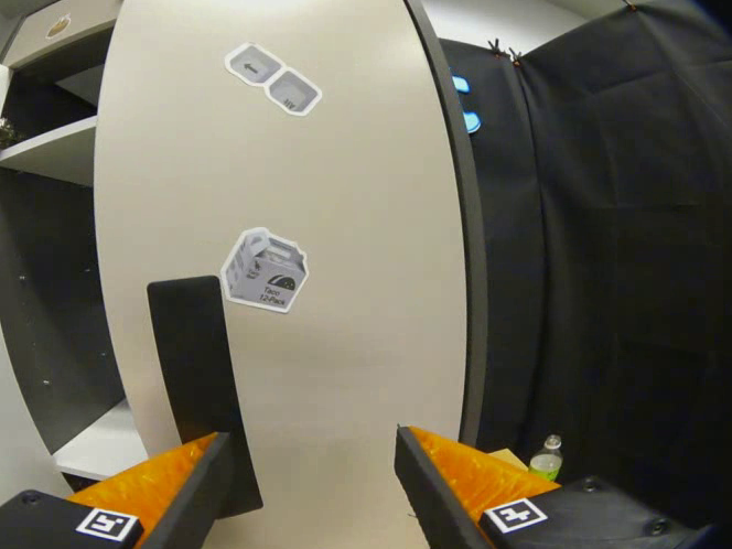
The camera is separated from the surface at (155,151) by 222 millimetres.
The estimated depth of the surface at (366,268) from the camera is 269 millimetres.
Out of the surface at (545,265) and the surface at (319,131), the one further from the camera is the surface at (545,265).
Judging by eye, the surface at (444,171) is 276 millimetres from the camera.
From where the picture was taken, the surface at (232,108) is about 235 millimetres away.
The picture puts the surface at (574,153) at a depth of 883 millimetres.
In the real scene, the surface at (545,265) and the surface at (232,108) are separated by 1081 millimetres, point to point.
